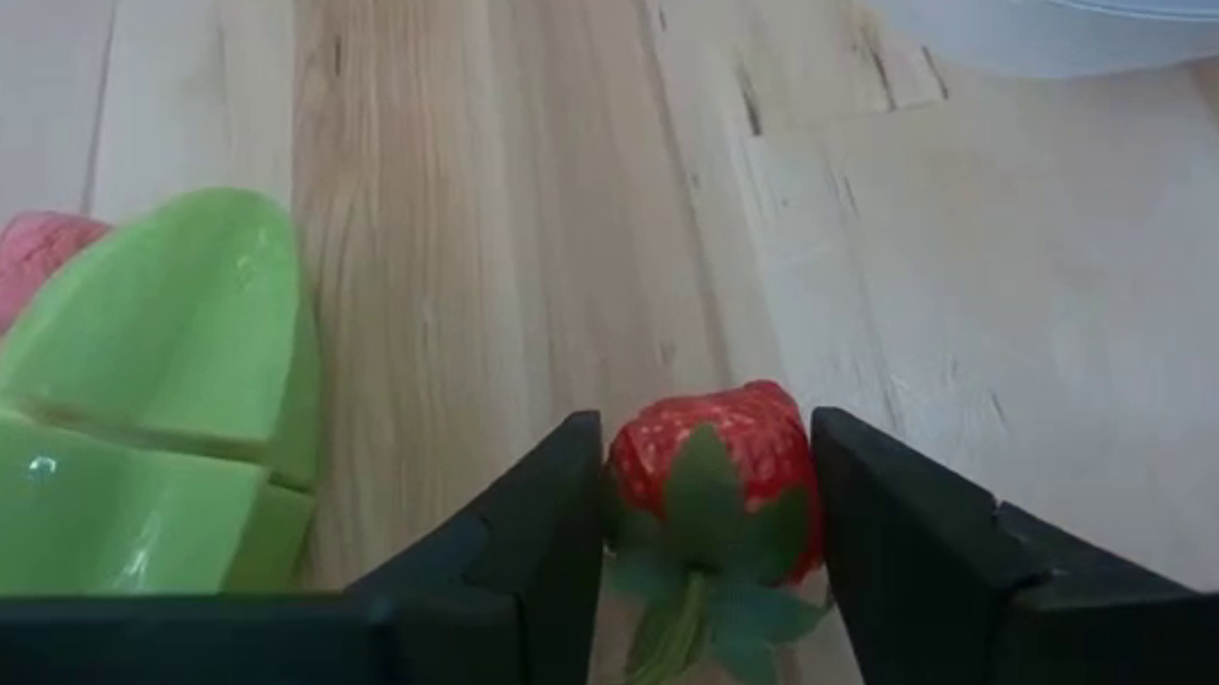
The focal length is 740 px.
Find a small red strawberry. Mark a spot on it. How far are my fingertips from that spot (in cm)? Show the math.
Where the fingertips would meet: at (710, 438), depth ≈ 10.9 cm
Small red strawberry: at (713, 503), depth ≈ 9.1 cm
Ahead = object depth - fingertip depth = 9.1 - 10.9 = -1.8 cm
Right of the fingertips ≈ -0.1 cm
Down from the fingertips ≈ 0.5 cm
Total distance = √(ahead² + right² + down²) = √((-1.8)² + (-0.1)² + 0.5²) = 1.9 cm
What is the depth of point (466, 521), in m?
0.071
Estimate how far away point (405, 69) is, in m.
0.156
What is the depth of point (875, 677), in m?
0.083
